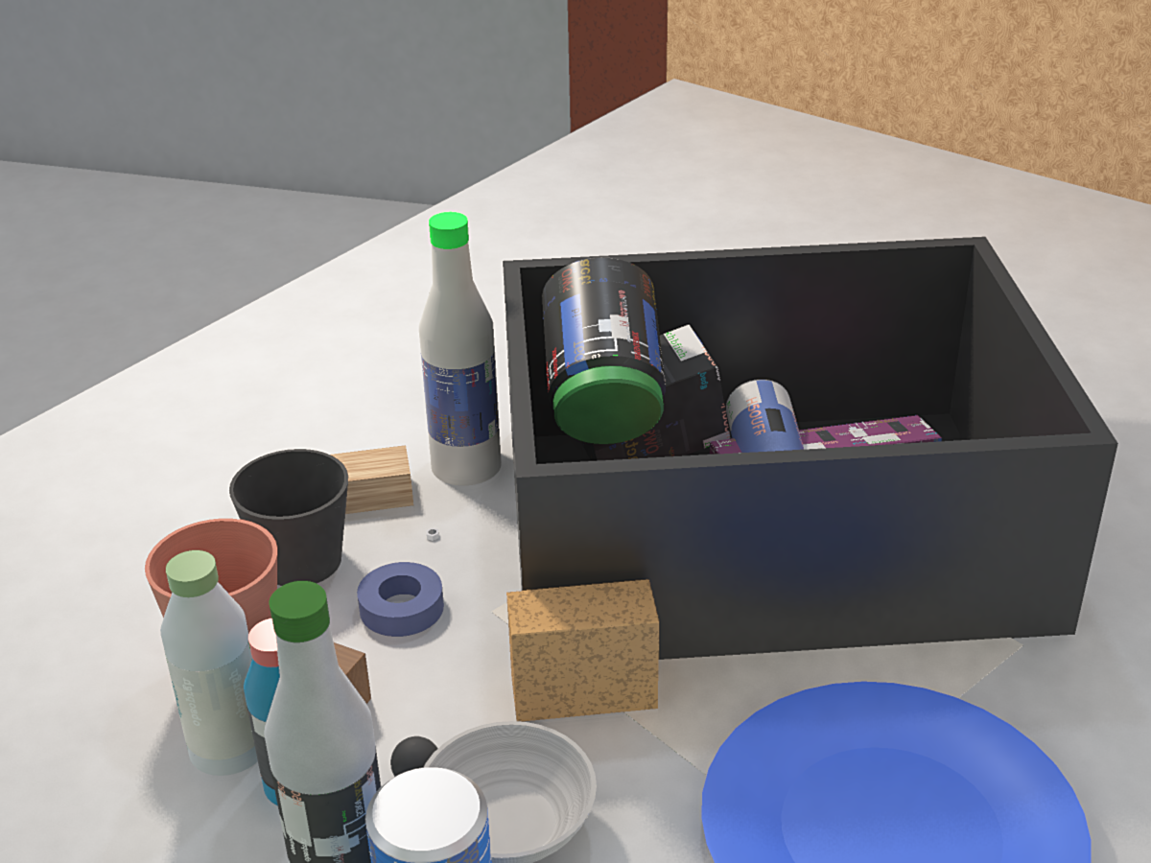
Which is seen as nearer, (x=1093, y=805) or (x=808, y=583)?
(x=1093, y=805)

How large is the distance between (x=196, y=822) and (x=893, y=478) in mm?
507

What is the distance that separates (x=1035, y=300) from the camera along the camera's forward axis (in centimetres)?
149.8

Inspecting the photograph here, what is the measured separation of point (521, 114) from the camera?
346.8cm

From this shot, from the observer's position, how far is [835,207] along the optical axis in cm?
167.7

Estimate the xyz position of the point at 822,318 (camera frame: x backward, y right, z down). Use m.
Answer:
(-1.266, 0.207, -0.095)

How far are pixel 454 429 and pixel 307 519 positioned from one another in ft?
0.553

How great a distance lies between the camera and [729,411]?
1232mm

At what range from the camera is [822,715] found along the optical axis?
1018 mm

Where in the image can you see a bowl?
(524,785)

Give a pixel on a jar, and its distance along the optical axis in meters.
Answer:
(603,350), 1.091 meters

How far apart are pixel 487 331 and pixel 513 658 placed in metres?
0.304

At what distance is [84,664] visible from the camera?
3.580 feet

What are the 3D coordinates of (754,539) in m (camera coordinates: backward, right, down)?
(-1.026, 0.122, 0.073)

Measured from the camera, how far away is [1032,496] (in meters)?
1.022

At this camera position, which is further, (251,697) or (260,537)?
(260,537)

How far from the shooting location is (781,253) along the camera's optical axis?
123.0 centimetres

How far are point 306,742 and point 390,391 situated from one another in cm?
60.2

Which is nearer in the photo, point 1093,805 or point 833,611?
point 1093,805
